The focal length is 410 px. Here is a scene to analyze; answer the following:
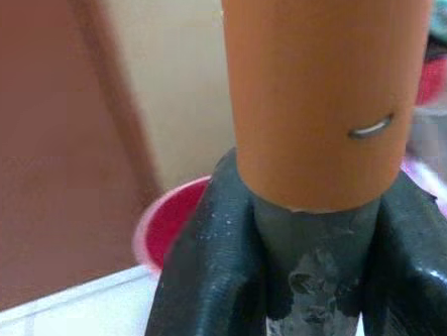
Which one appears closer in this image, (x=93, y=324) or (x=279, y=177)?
(x=279, y=177)

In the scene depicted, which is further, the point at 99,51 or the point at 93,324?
the point at 93,324

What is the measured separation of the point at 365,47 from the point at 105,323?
41.67 inches

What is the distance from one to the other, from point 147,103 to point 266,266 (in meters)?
0.79

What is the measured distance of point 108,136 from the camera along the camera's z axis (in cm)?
85.5

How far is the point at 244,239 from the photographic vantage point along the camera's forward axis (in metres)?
0.06

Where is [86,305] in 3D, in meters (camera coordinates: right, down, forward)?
(-0.327, 0.328, 1.043)

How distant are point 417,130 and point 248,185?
73.8 cm

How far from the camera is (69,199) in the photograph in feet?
3.00

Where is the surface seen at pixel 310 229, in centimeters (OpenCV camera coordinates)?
(1.3, 0.9, 6.0)

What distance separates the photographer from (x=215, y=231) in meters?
0.06

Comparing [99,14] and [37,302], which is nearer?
[99,14]

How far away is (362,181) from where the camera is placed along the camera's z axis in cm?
5.6

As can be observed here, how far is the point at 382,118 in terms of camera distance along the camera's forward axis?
5.3cm

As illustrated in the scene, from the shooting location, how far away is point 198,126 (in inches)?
34.87

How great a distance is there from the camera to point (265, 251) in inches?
2.68

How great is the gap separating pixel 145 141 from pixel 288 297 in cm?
83.0
